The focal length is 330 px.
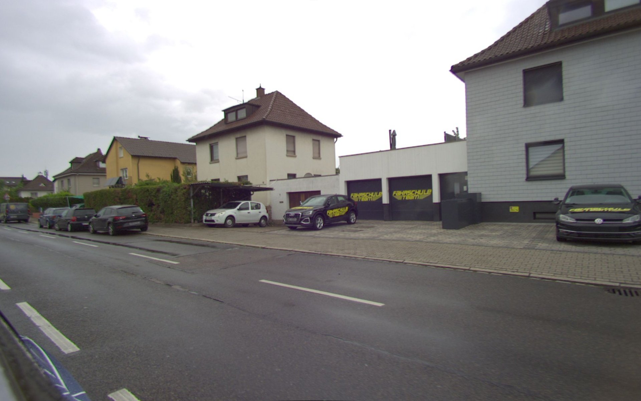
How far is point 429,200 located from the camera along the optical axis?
53.5 feet

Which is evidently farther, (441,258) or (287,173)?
(287,173)

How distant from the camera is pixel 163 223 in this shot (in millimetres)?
20403

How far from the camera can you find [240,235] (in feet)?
47.6

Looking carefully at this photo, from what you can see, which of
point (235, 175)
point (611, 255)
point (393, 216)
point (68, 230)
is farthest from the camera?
point (235, 175)

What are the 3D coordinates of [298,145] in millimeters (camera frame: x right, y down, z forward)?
(-1323, -3988, 25522)

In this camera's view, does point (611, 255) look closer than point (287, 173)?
Yes

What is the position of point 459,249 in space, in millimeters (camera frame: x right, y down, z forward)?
(3707, 1262, 8580)

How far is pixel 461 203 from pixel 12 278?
13210mm

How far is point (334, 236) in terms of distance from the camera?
1248 cm

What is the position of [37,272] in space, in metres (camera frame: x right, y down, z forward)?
(-6.40, 1.65, 7.67)

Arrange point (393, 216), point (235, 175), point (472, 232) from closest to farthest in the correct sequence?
point (472, 232) < point (393, 216) < point (235, 175)

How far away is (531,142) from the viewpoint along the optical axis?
13.1 meters

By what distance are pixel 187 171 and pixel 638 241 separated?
34.3m

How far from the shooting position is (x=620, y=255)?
7160 mm

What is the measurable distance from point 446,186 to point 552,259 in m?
8.81

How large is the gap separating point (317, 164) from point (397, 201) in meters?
11.1

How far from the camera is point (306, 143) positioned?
2629 centimetres

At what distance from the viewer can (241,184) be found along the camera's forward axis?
21.3 meters

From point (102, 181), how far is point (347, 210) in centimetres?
5177

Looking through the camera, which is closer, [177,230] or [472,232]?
[472,232]

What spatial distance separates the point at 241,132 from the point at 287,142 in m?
3.50

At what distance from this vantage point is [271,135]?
922 inches
